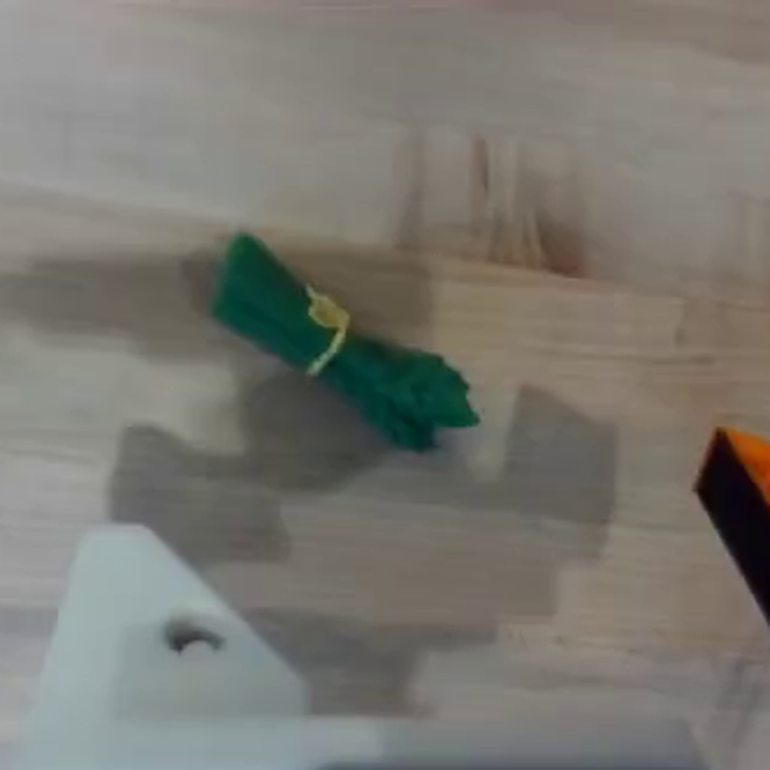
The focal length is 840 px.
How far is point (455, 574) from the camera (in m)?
0.317
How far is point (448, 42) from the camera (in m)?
0.305
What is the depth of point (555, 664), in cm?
32.6
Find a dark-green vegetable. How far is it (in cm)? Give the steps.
Pixel: (342, 358)
Edge pixels: (221, 263), (456, 428)
Span in the image = √((456 − 221)² + (428 − 263)²) = 287 px
Physical span ≈ 9.6 cm
Distance = focal length × physical span / span in the image = 840 × 9.6 / 287 = 28.1 cm
